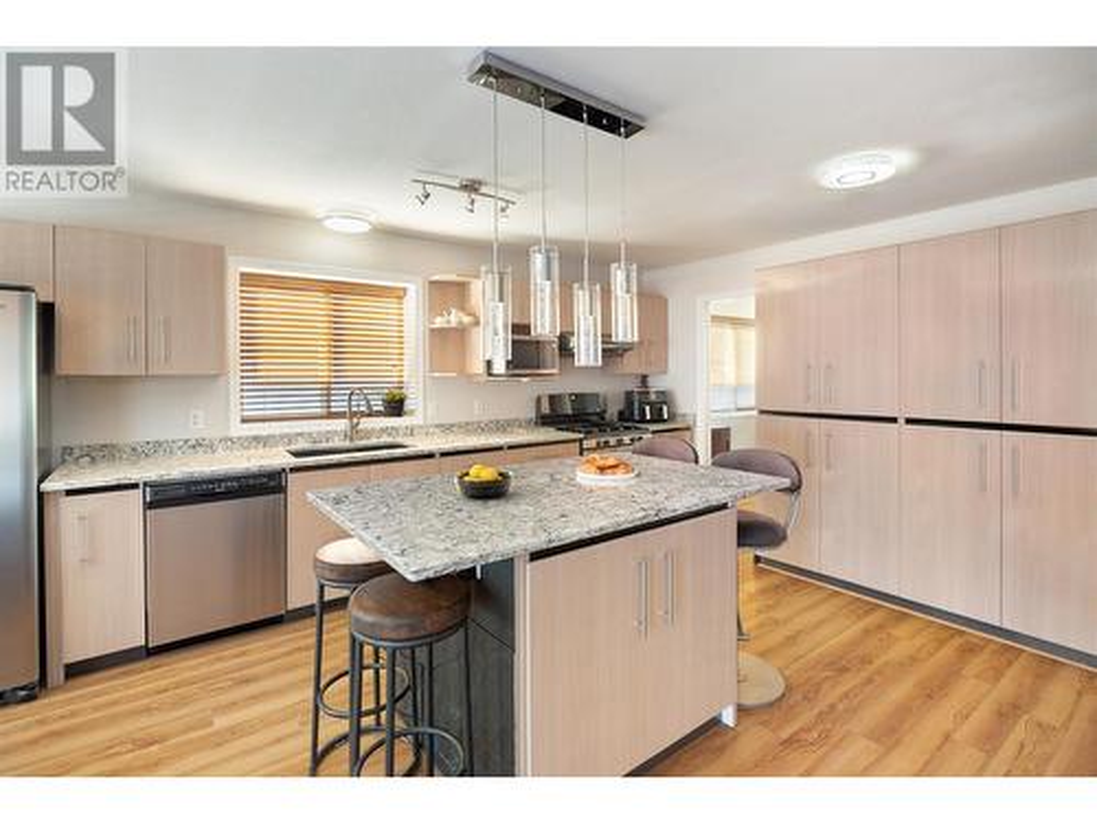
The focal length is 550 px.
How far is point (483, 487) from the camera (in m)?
1.91
